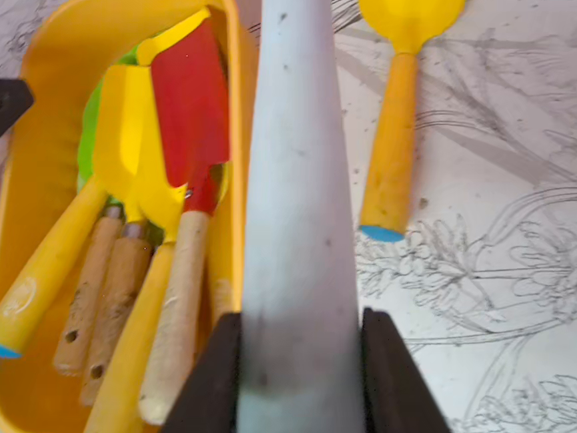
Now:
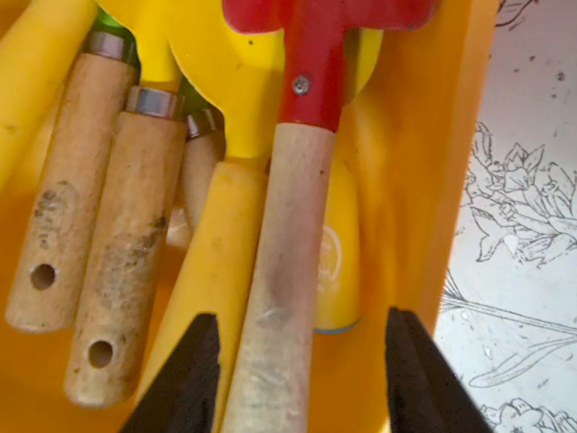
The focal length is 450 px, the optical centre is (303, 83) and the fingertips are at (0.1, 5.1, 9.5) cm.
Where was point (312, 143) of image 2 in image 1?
[193, 218]
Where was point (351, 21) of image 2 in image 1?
[207, 160]
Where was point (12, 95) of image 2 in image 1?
[64, 239]
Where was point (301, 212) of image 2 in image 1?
[187, 251]
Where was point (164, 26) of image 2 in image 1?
[136, 193]
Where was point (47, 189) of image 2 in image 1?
[77, 289]
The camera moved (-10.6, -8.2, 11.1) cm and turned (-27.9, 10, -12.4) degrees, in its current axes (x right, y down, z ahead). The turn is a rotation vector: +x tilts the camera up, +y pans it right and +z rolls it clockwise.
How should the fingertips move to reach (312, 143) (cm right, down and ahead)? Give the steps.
Same point in image 1: (193, 218)
Lens distortion: small
Without the rotation = (193, 218) rotated by (27.9, -10, 12.4) degrees = (102, -41)
Parallax in x = 102 - 312 = -210 px
Pixels from centre = 102 - 303 = -201 px
Depth = (focal length * move right - pixels from centre * move ahead) / parallax = (450 * (-10.6) - (-201) * 11.1) / (-210) = (-4770 - (-2231.1)) / (-210) = -2538.9 / (-210) = 12.1 cm
Right of the camera = (x - centre x) * depth / focal length = (312 - 303) * 12.1 / 450 = 0.2 cm
Down from the camera = (y - centre y) * depth / focal length = (143 - 83) * 12.1 / 450 = 1.6 cm
From the fingertips = (right, down, depth) - fingertips = (0.2, 1.6, 12.1) - (0.1, 5.1, 9.5) = (0.1, -3.5, 2.6) cm
If I closed now, would that point be between the fingertips? no
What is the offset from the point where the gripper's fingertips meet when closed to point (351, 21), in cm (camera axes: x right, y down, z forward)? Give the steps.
Same point in image 1: (207, 160)
Lens distortion: small
Without the rotation = (207, 160) rotated by (27.9, -10, 12.4) degrees = (122, -101)
Parallax in x = 122 - 351 = -229 px
Pixels from centre = 122 - 303 = -181 px
Depth = (focal length * move right - pixels from centre * move ahead) / parallax = (450 * (-10.6) - (-181) * 11.1) / (-229) = (-4770 - (-2009.1)) / (-229) = -2760.9 / (-229) = 12.1 cm
Right of the camera = (x - centre x) * depth / focal length = (351 - 303) * 12.1 / 450 = 1.3 cm
Down from the camera = (y - centre y) * depth / focal length = (21 - 83) * 12.1 / 450 = -1.7 cm
From the fingertips = (right, down, depth) - fingertips = (1.3, -1.7, 12.1) - (0.1, 5.1, 9.5) = (1.2, -6.8, 2.6) cm
If I closed now, would that point be between the fingertips? no
